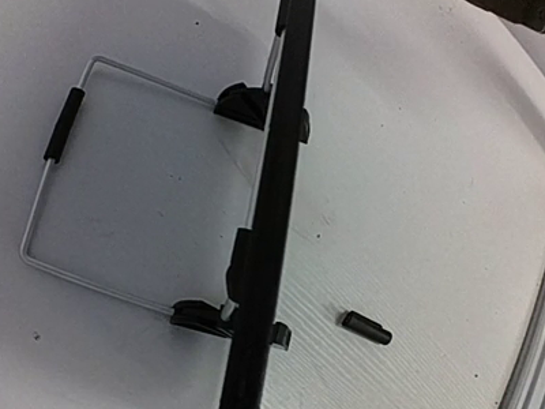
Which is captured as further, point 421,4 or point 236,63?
point 421,4

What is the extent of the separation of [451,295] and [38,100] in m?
0.370

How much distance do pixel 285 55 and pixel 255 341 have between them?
0.057 metres

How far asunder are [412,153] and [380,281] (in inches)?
5.45

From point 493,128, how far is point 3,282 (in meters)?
0.536

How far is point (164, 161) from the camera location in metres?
0.310

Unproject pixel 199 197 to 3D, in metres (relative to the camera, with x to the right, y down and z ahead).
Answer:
(-0.050, -0.005, 0.313)

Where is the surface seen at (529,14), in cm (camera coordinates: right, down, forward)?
(15.8, -11.3, 23.6)

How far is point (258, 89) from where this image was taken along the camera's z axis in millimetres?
359

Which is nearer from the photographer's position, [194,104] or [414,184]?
[194,104]

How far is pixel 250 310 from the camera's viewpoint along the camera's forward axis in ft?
0.241

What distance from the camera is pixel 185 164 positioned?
317 mm

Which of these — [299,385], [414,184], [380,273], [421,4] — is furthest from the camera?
[421,4]

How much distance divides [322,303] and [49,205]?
0.197 meters

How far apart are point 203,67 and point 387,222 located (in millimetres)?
197

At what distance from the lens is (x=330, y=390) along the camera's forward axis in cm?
30.6

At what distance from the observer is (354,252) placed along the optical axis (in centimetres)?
35.7

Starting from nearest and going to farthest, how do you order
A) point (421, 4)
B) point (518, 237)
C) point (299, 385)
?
point (299, 385) → point (518, 237) → point (421, 4)

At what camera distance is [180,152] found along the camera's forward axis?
31.8cm

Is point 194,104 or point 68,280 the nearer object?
point 68,280

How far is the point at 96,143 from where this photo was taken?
0.955 feet

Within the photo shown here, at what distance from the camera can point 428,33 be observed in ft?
1.747

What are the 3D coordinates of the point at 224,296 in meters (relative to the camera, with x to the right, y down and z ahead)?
(-0.031, 0.060, 0.297)
